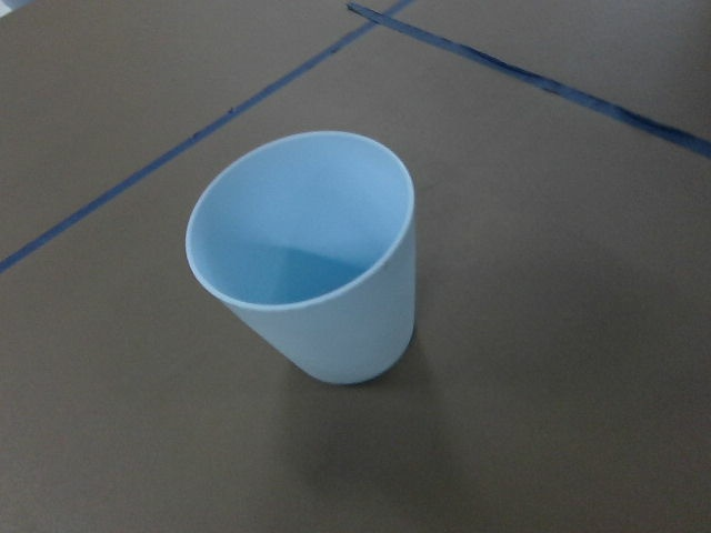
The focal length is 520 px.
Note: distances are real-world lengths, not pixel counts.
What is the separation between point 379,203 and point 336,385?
0.08 meters

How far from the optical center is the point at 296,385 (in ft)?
0.74

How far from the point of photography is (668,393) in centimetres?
19.1

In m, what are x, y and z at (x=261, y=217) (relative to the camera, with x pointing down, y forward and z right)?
(-0.021, 0.206, -0.038)

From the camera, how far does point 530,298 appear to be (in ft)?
0.74

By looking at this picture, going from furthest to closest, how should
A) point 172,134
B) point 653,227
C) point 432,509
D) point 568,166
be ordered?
point 172,134, point 568,166, point 653,227, point 432,509

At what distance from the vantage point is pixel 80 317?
27.7 centimetres

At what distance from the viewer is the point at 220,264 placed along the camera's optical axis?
0.19 metres

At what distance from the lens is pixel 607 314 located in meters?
0.21

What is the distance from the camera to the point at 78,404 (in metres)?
0.24

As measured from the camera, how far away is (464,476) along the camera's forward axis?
19.0 centimetres

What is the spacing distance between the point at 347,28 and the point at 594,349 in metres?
0.30

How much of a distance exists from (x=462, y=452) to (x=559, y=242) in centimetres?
10.8

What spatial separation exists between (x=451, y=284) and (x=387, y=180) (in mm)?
70

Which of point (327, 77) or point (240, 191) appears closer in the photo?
point (240, 191)

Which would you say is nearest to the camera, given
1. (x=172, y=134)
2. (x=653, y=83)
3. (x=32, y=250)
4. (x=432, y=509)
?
(x=432, y=509)

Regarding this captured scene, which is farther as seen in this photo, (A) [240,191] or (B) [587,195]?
(B) [587,195]

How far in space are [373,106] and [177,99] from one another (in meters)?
0.15

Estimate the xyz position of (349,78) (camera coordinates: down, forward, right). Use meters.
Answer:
(-0.130, 0.352, -0.005)

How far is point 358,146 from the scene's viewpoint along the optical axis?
19.0cm

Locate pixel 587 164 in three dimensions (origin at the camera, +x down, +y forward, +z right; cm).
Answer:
(-5.3, 26.3, 11.8)

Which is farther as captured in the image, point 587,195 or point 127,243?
point 127,243

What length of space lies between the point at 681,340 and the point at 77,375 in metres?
0.27
